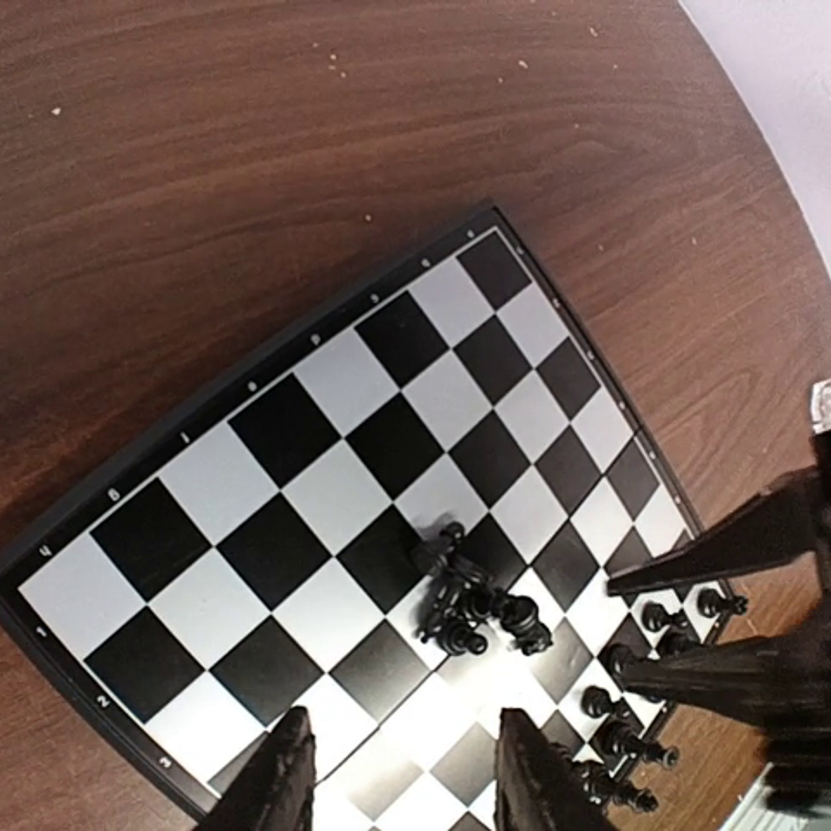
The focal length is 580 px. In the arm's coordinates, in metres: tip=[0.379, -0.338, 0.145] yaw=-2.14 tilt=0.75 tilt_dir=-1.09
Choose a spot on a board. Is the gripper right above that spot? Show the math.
Board: at (222, 580)
Spot straight below the gripper: (271, 639)
Offset right in the picture ≈ -0.018 m
Offset up in the picture ≈ 0.021 m
Picture right, in the arm's axes = (cos(yaw), sin(yaw)) = (cos(-2.14), sin(-2.14)) = (-0.539, -0.842)
Picture up, in the arm's axes = (-sin(yaw), cos(yaw)) = (0.842, -0.539)
Move = offset right · picture right + offset up · picture up = -0.018 · (-0.539, -0.842) + 0.021 · (0.842, -0.539) = (0.027, 0.004) m
New position = tip + move = (0.379, -0.338) + (0.027, 0.004) = (0.406, -0.334) m
Distance to move = √(0.027² + 0.004²) = 0.027 m
Lined up (within 0.02 m)? 0.027 ≥ 0.02, so no
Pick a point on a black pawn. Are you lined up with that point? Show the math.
Black pawn: at (710, 601)
Spot straight below the gripper: (271, 639)
Offset right in the picture ≈ 0.247 m
Offset up in the picture ≈ -0.002 m
Picture right, in the arm's axes = (cos(yaw), sin(yaw)) = (cos(-2.14), sin(-2.14)) = (-0.539, -0.842)
Picture up, in the arm's axes = (-sin(yaw), cos(yaw)) = (0.842, -0.539)
Move = offset right · picture right + offset up · picture up = 0.247 · (-0.539, -0.842) + (-0.002) · (0.842, -0.539) = (-0.135, -0.207) m
New position = tip + move = (0.379, -0.338) + (-0.135, -0.207) = (0.244, -0.545) m
Distance to move = √((-0.135)² + (-0.207)²) = 0.247 m
Lined up (within 0.02 m)? 0.247 ≥ 0.02, so no
